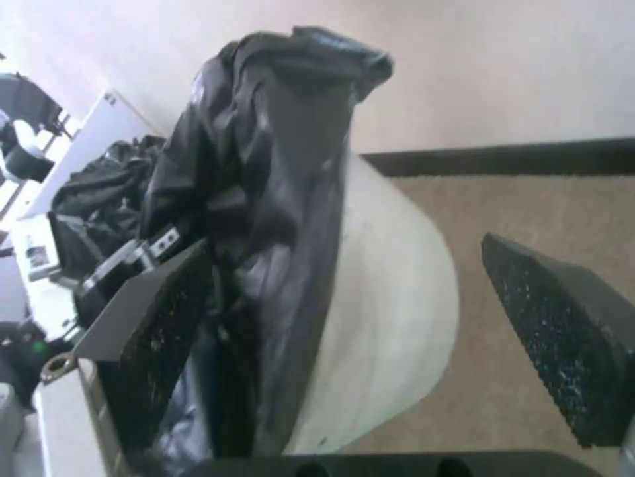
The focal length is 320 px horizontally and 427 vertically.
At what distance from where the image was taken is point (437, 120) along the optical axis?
610mm

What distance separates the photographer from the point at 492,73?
500 mm

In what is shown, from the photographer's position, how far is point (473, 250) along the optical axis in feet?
1.967

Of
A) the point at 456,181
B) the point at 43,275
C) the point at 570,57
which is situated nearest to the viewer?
the point at 43,275

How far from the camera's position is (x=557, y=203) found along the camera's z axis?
53.9cm

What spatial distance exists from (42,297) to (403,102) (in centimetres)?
57.5

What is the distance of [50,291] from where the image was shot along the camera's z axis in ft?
0.823

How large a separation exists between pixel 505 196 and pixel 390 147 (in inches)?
9.54

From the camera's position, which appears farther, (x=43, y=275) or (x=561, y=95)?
(x=561, y=95)

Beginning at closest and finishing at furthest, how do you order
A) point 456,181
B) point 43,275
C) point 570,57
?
point 43,275
point 570,57
point 456,181

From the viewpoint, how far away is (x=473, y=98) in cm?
54.4

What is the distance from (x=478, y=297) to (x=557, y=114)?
0.249 meters

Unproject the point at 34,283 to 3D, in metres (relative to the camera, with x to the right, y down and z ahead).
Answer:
(-0.220, 0.027, 0.249)

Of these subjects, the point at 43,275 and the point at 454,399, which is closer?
the point at 43,275

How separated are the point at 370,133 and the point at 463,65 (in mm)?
240

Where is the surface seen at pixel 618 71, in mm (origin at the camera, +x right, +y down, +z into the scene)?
(398, -164, 422)

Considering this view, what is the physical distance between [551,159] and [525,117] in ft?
0.255

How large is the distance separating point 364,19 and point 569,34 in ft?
0.941

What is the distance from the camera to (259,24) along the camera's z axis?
0.561m

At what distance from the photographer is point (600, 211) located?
19.63 inches

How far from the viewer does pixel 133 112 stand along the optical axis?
90.6 centimetres

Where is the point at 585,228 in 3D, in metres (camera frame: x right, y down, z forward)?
(0.422, -0.010, 0.500)
